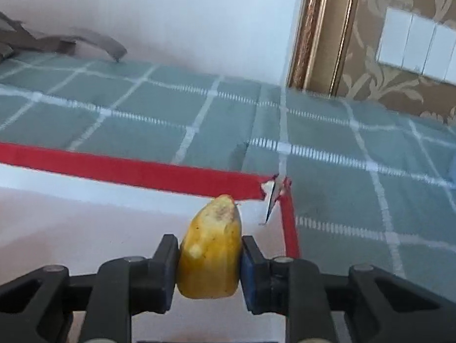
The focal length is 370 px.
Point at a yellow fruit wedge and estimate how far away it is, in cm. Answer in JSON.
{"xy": [209, 262], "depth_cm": 12.0}
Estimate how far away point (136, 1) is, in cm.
63.8
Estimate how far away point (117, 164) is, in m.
0.24
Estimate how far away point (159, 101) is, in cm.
40.9
